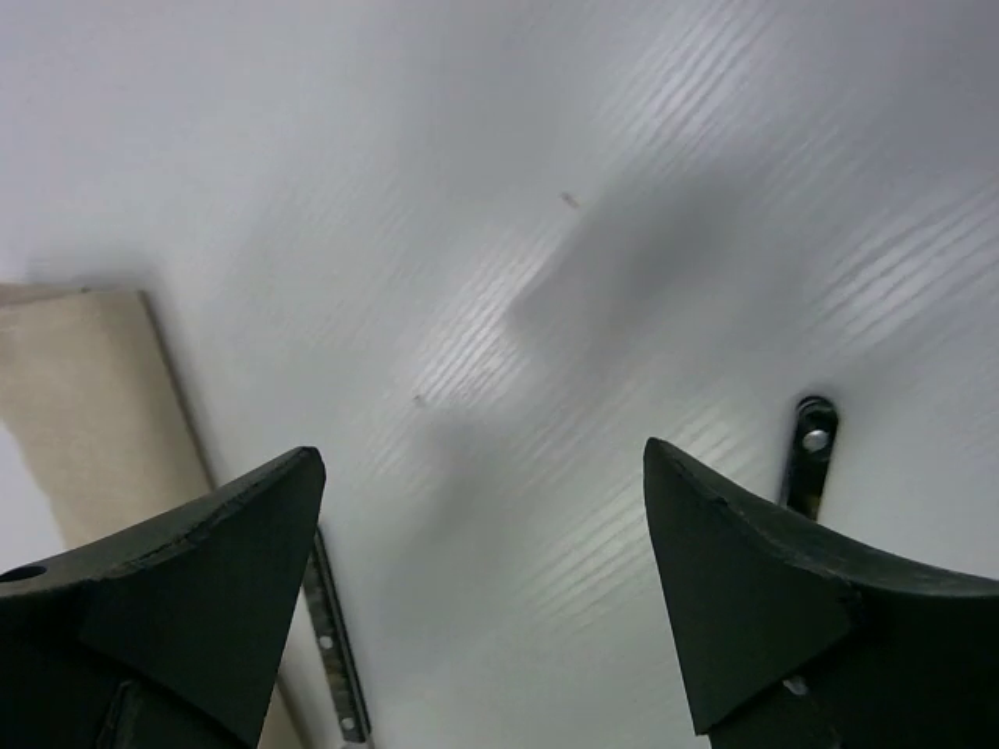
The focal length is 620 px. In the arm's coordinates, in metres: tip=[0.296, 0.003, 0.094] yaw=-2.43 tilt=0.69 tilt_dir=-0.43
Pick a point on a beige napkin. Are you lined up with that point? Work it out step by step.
Beige napkin: at (91, 412)
Spot straight below the gripper: (554, 384)
Offset right in the picture ≈ -0.191 m
Offset up in the picture ≈ -0.020 m
Picture right, in the arm's axes = (cos(yaw), sin(yaw)) = (cos(-2.43), sin(-2.43)) = (-0.757, -0.653)
Picture up, in the arm's axes = (-sin(yaw), cos(yaw)) = (0.653, -0.757)
Move = offset right * picture right + offset up * picture up = -0.191 * (-0.757, -0.653) + (-0.020) * (0.653, -0.757) = (0.132, 0.140) m
Goal = tip + move = (0.296, 0.003) + (0.132, 0.140) = (0.428, 0.143) m
Distance to move = sqrt(0.132^2 + 0.140^2) = 0.192 m
Lined up (within 0.02 m)? 0.192 >= 0.02, so no
